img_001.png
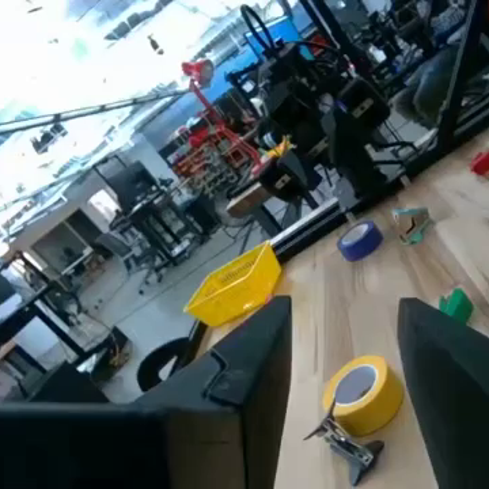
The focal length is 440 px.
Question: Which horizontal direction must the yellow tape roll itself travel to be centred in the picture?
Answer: left

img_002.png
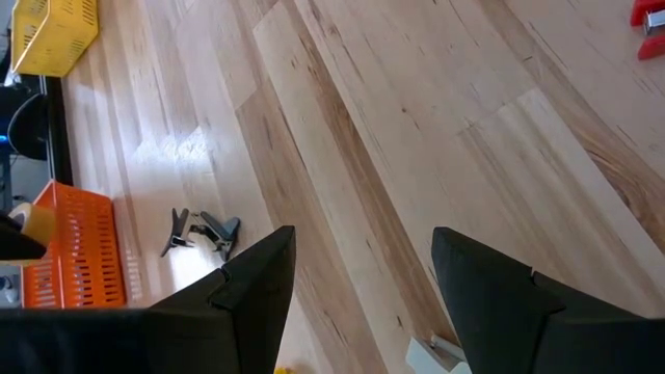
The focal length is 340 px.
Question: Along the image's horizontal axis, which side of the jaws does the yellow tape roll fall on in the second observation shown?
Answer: left

